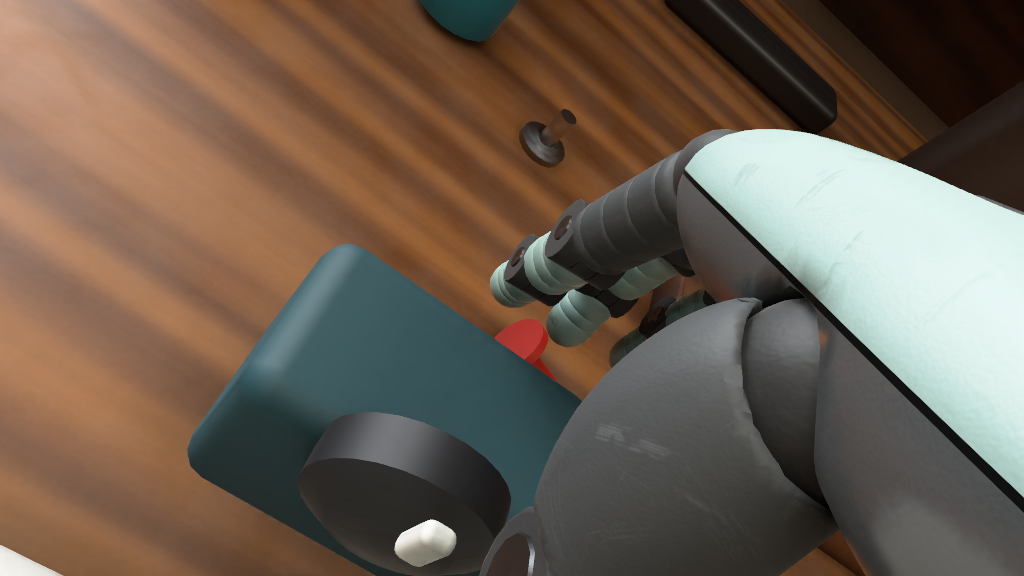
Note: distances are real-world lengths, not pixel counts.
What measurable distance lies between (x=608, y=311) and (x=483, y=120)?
203mm

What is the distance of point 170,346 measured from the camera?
0.231 metres

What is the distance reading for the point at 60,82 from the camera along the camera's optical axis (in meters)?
0.253

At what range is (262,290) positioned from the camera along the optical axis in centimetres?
25.9

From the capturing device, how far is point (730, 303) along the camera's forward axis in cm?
8.2

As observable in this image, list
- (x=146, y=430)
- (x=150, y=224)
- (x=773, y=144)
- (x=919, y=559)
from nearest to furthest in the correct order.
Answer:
(x=919, y=559) < (x=773, y=144) < (x=146, y=430) < (x=150, y=224)

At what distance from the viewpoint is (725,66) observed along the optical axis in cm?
59.6

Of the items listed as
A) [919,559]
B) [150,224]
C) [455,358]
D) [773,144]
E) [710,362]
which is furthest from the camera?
[150,224]

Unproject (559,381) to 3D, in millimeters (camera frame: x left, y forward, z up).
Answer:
(-21, 320, -41)

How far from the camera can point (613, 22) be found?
518 mm

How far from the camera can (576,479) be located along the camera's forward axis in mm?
85

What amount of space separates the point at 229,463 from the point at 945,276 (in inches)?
6.17

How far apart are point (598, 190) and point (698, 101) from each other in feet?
0.580

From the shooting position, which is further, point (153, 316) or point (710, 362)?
point (153, 316)

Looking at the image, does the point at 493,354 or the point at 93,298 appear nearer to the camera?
the point at 493,354

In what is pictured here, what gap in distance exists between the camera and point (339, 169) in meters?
0.306

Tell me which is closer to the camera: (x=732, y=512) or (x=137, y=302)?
(x=732, y=512)

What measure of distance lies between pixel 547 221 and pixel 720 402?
0.298 meters

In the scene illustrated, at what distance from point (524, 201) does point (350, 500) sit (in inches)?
9.62

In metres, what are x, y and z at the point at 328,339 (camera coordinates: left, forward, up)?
(0.041, 0.160, -0.011)

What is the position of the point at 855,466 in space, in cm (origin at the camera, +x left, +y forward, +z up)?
(-2.9, 6.2, -1.5)

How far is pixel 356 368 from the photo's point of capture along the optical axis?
161 mm

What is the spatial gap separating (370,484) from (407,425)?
1.3 centimetres
